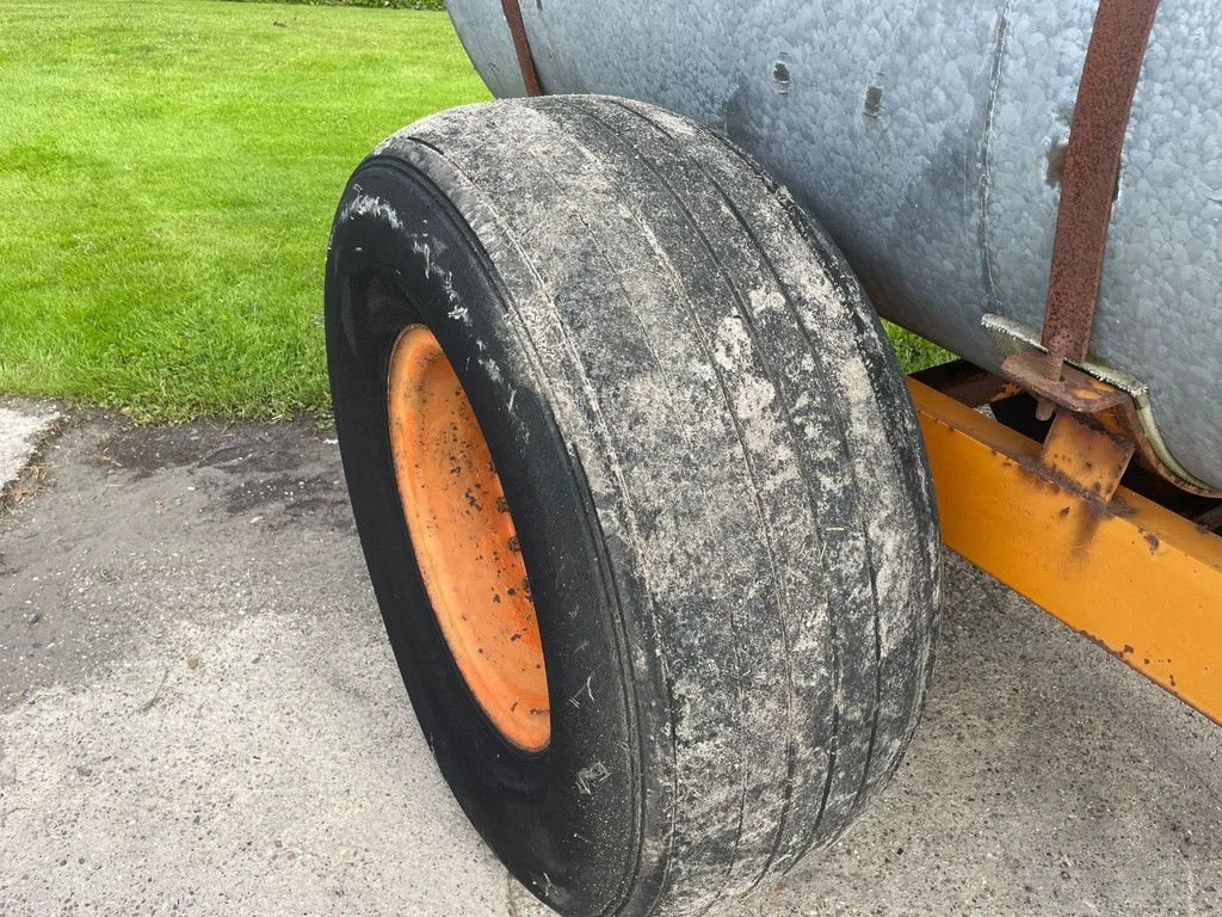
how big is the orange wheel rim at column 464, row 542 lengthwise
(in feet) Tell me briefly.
It measures roughly 1.4 feet.

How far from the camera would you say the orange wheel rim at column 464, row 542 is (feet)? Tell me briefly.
That's 5.6 feet.

